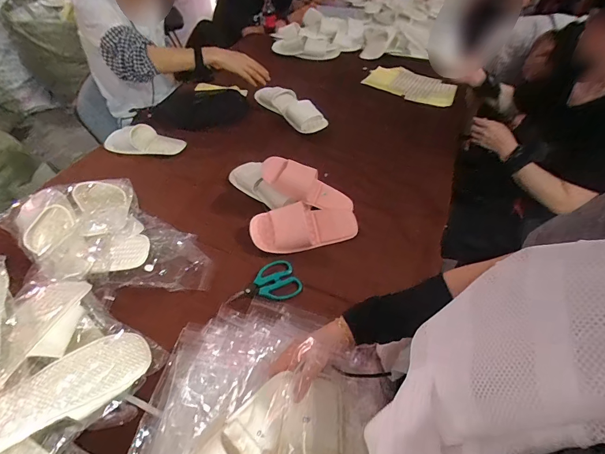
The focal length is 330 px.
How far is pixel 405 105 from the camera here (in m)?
1.18

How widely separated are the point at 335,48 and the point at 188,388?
1.34 metres

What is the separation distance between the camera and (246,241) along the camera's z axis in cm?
72.3

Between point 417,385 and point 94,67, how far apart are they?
1474 mm

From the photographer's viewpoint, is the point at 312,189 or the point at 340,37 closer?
the point at 312,189

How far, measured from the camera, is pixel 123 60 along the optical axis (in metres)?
0.94

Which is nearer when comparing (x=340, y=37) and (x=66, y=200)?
(x=66, y=200)

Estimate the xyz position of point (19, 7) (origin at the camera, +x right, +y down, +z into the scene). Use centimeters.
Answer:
(-172.8, -133.9, 201.7)

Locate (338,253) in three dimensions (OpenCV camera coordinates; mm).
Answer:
(80, 58, 732)

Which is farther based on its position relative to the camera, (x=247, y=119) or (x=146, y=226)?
(x=247, y=119)

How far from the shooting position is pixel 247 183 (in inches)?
32.09

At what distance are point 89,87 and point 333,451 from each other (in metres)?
1.45

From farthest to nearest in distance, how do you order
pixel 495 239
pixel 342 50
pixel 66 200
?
1. pixel 342 50
2. pixel 495 239
3. pixel 66 200

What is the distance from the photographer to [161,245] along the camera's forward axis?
70.1 centimetres

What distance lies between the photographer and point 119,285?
24.72 inches

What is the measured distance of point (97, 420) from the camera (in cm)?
47.1

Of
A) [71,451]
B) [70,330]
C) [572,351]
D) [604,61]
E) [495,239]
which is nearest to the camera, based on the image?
[572,351]

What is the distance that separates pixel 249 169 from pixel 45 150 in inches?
87.91

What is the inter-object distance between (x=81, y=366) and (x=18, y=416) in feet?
0.28

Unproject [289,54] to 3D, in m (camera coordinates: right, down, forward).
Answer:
(-0.055, -0.730, 1.393)

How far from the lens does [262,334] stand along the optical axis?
0.55 metres

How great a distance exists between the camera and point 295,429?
438 millimetres

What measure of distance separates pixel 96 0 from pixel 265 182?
86.6cm
